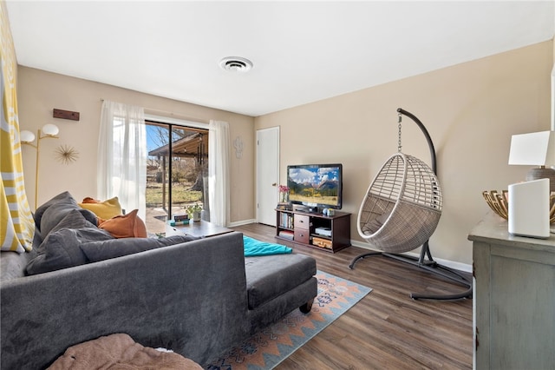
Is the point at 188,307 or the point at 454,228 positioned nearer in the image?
the point at 188,307

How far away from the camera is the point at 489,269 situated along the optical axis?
0.90 meters

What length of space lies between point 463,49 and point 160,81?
145 inches

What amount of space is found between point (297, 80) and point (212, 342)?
3.15m

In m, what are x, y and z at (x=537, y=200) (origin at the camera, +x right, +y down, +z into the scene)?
(0.93, 0.05, 0.87)

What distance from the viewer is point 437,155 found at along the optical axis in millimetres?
3010

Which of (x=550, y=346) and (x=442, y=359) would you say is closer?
(x=550, y=346)

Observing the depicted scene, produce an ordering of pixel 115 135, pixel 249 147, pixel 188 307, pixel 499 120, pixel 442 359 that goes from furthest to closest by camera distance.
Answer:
pixel 249 147 > pixel 115 135 > pixel 499 120 > pixel 442 359 > pixel 188 307

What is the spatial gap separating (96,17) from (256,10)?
1.36 meters

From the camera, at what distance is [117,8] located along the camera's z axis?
193cm

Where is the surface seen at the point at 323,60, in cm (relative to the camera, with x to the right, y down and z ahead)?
(52, -143, 277)

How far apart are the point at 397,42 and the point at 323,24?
2.74 feet

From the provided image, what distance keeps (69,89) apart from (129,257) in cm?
351

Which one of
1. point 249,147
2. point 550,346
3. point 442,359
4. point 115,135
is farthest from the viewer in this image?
point 249,147

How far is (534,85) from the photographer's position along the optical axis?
2412 mm

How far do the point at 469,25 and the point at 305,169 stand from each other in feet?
8.51

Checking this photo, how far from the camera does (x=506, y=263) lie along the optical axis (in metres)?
0.88

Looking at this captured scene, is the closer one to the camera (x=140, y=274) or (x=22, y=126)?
(x=140, y=274)

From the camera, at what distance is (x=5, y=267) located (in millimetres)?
895

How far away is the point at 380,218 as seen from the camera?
292 centimetres

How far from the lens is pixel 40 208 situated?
2.27 meters

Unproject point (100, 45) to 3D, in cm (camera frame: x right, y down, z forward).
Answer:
(-182, -143, 248)

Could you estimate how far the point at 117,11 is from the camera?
197 centimetres
